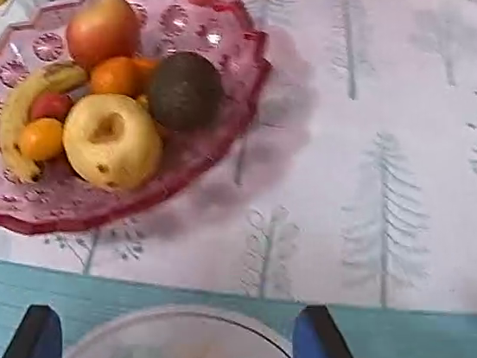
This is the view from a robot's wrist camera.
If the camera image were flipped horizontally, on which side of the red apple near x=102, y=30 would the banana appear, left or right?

right

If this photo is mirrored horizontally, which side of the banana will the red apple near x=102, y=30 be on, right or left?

left

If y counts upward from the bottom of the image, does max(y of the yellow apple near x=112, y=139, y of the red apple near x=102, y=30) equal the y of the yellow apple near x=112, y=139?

no

